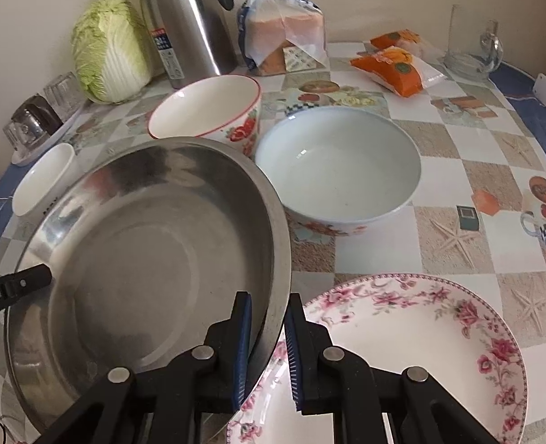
Checking: how far is the spot at pixel (52, 221) from my camera right now? No need to be exact. Reply in plain English. -> Estimated at 7 inches.
what is distance between the spot at pixel (52, 221) and the spot at pixel (41, 128)
No need to be exact. Reply in plain English. -> Around 18 inches.
How far away from the viewer does the spot at pixel (107, 245) sit? No need to be exact. Reply in plain English. -> Roughly 8 inches from the viewpoint.
